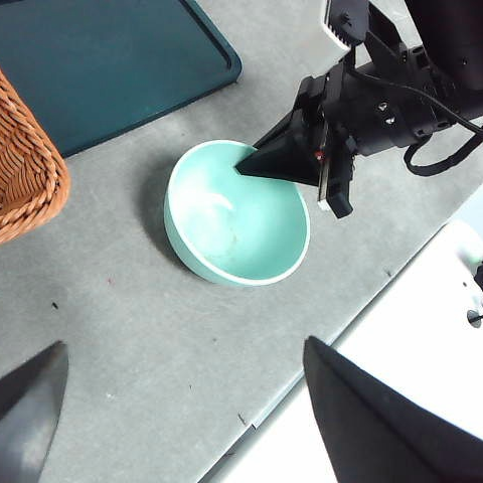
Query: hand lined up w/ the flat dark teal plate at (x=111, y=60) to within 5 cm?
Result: no
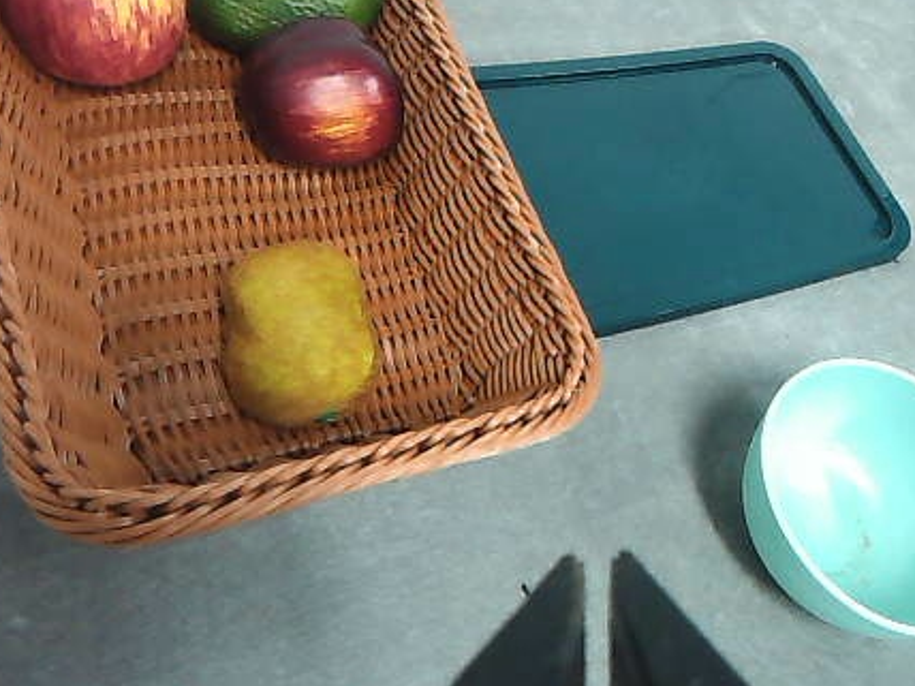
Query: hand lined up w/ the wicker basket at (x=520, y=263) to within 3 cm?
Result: no
